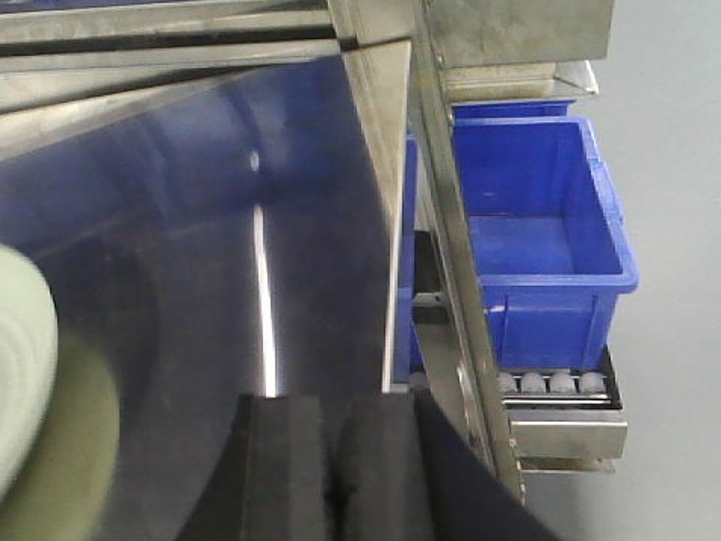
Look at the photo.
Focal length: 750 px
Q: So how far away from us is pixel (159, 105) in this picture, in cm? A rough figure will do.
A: 51cm
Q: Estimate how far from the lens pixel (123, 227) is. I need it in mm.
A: 407mm
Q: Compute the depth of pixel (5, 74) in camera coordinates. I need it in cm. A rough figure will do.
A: 56cm
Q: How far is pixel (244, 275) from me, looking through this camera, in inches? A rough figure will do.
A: 14in
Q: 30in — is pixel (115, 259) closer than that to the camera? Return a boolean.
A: true
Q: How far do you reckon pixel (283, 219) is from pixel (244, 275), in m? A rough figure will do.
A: 0.04m
